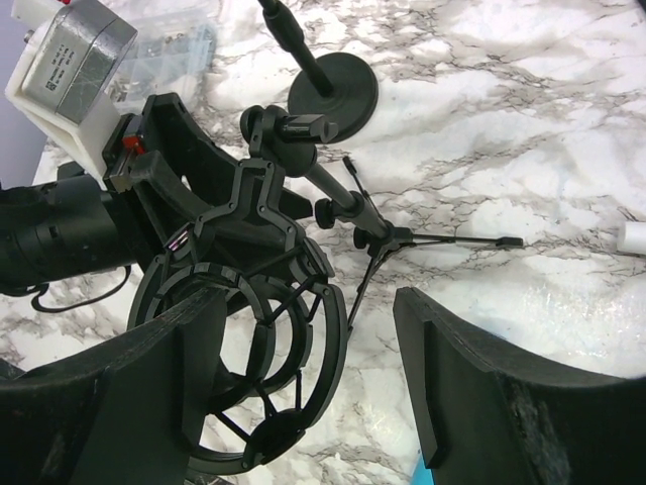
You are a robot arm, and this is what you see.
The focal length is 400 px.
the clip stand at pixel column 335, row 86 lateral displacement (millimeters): 20 to the right
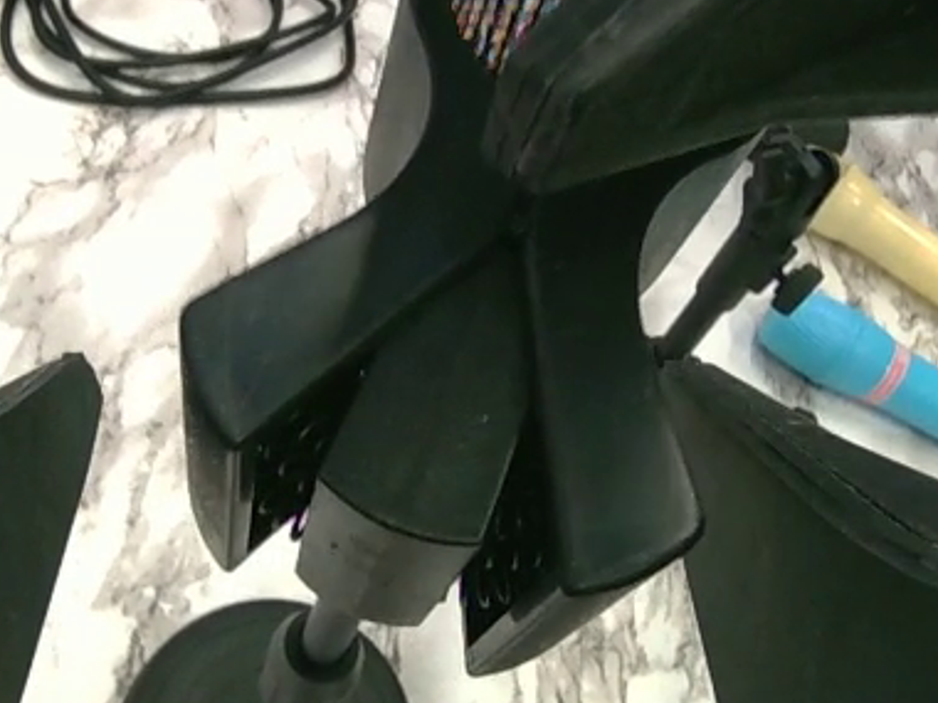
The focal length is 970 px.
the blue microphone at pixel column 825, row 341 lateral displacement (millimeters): 217 to the right
